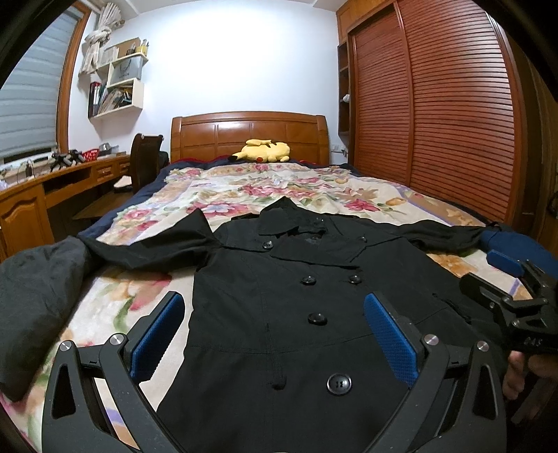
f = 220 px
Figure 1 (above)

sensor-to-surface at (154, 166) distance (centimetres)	125.9
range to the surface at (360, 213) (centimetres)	66.2
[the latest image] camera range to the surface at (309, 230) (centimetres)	51.2
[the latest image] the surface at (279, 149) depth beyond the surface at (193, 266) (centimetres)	121.9
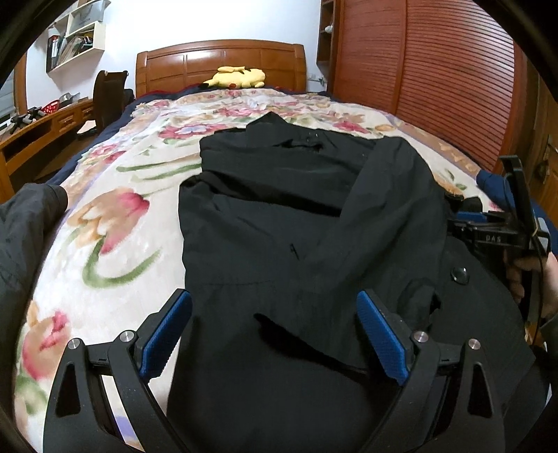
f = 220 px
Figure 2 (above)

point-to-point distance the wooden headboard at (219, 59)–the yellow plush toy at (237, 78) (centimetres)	29.6
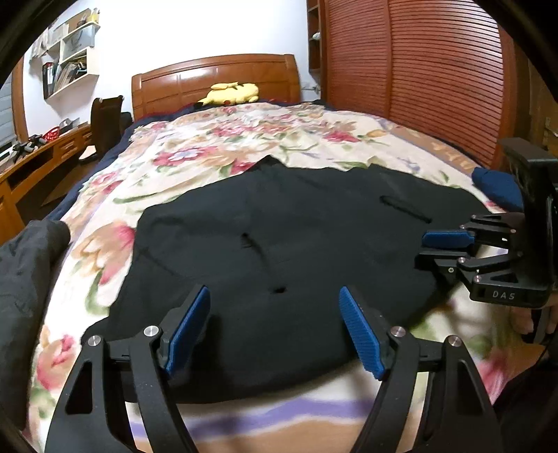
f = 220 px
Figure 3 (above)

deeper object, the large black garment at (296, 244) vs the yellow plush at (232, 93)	yellow plush
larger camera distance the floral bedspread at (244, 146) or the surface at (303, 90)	surface at (303, 90)
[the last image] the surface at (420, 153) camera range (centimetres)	53.1
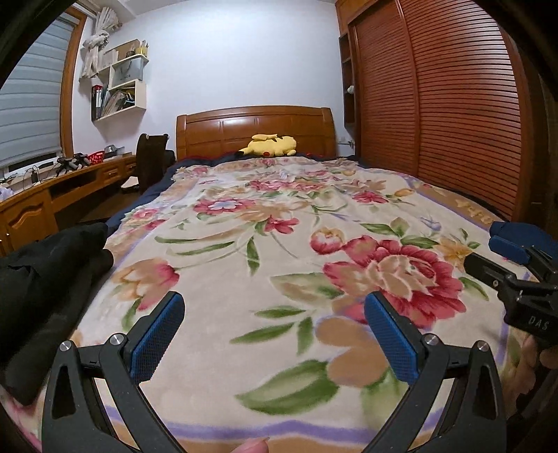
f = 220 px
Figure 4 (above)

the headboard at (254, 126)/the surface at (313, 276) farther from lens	headboard at (254, 126)
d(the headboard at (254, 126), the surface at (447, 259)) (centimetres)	171.9
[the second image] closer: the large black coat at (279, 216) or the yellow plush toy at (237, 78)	large black coat
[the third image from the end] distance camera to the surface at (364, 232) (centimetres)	17.7
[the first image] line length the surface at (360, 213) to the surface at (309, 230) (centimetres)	25.5
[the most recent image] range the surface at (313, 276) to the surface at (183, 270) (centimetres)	23.0
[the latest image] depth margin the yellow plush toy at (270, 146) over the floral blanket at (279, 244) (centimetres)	109.7
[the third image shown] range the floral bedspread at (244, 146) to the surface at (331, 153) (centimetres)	26.1
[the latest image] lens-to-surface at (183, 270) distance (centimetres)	36.7
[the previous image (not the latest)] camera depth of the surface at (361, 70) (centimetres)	96.7
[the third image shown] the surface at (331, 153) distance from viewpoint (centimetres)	52.9
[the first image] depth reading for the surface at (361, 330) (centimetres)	22.7
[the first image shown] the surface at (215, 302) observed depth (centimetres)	28.3
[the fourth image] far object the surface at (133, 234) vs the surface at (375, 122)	surface at (375, 122)
